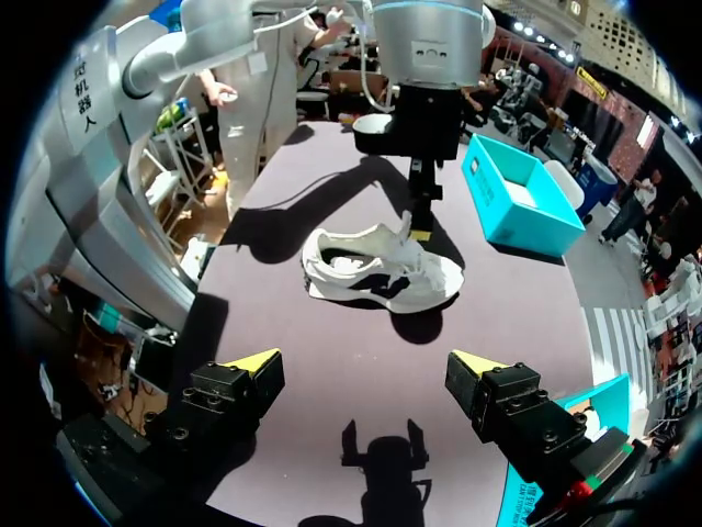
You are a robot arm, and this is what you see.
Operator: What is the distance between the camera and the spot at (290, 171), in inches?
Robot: about 24.2 in
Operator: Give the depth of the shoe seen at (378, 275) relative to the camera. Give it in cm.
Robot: about 36.0 cm
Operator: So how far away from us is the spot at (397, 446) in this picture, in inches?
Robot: about 11.2 in
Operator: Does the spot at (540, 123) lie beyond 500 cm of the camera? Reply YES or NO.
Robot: NO
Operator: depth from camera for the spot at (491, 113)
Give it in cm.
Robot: about 353.4 cm
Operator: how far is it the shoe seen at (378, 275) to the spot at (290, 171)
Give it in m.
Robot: about 0.463 m
